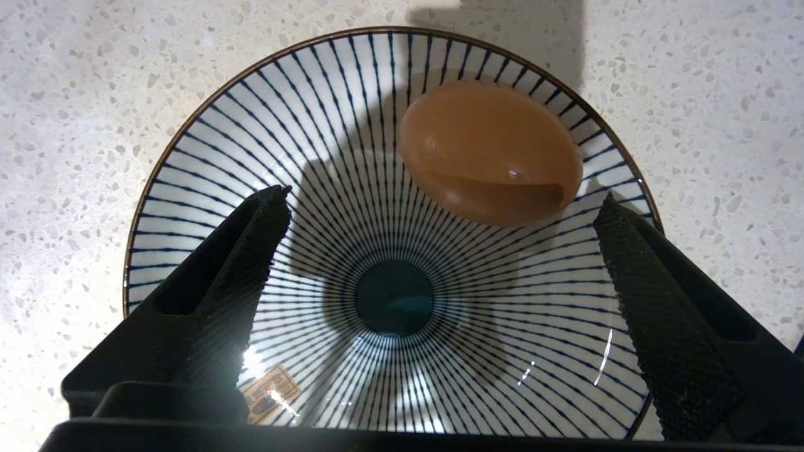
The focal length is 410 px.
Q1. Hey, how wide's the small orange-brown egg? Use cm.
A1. 6.0 cm

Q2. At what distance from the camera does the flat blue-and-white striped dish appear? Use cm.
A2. 13.9 cm

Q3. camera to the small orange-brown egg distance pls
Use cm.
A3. 12.0 cm

